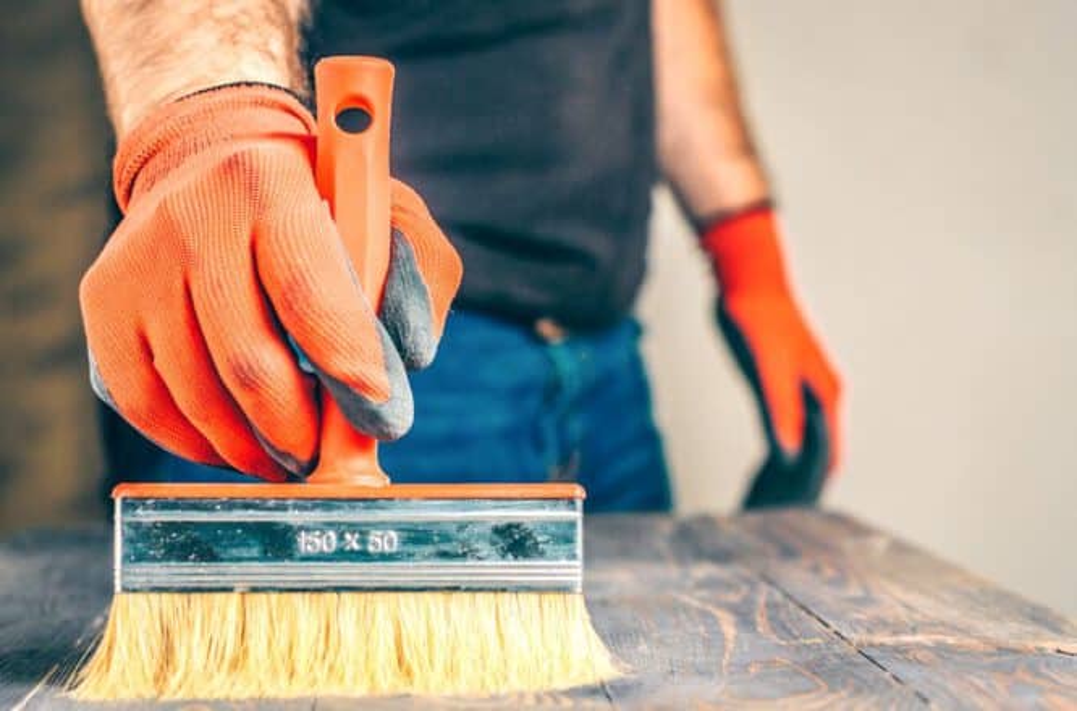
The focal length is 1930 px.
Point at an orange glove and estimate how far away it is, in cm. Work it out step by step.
Location: (251, 290)
Opposite edges: (154, 115), (316, 458)
Apparent size = sqrt((316 - 154)^2 + (458 - 115)^2) = 379 px
Actual size ≈ 12.4 cm
Depth = focal length * actual size / apparent size = 1930 * 12.4 / 379 = 63.1 cm
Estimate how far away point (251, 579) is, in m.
0.632
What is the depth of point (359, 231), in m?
0.637
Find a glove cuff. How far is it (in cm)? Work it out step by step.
Location: (204, 131)
Opposite edges: (112, 164), (298, 99)
Apparent size = sqrt((298 - 112)^2 + (164 - 99)^2) = 197 px
Actual size ≈ 6.8 cm
Depth = focal length * actual size / apparent size = 1930 * 6.8 / 197 = 66.6 cm
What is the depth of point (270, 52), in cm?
68.3
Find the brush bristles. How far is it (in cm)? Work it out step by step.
Location: (343, 647)
Opposite edges: (96, 652), (600, 642)
Apparent size = sqrt((600 - 96)^2 + (652 - 642)^2) = 504 px
Actual size ≈ 16.5 cm
Depth = focal length * actual size / apparent size = 1930 * 16.5 / 504 = 63.2 cm
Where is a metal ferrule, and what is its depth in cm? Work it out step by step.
Location: (348, 543)
Opposite edges: (115, 543), (581, 546)
Apparent size = sqrt((581 - 115)^2 + (546 - 543)^2) = 466 px
Actual size ≈ 15.2 cm
Depth = focal length * actual size / apparent size = 1930 * 15.2 / 466 = 63.0 cm
